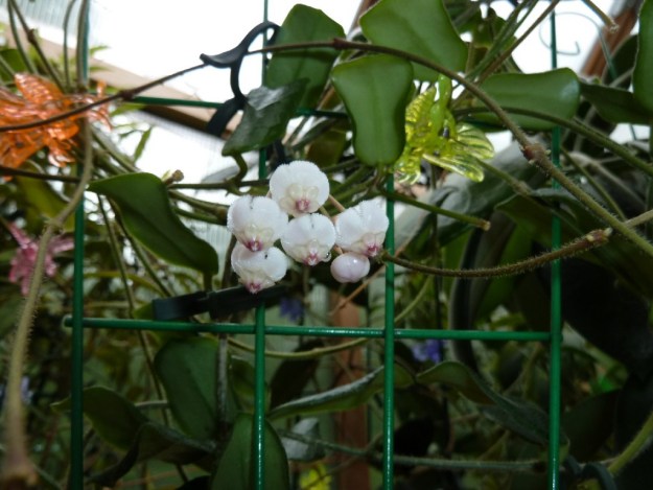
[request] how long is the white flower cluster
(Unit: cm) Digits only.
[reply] 5.2
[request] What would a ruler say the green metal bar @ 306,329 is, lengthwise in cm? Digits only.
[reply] 19.7
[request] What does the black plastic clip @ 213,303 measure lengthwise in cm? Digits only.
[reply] 5.4
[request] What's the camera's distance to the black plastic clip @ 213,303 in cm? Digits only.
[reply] 43.0
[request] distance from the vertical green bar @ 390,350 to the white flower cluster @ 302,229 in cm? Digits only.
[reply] 10.0
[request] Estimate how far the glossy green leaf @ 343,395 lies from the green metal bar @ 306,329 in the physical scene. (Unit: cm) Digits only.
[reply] 6.4
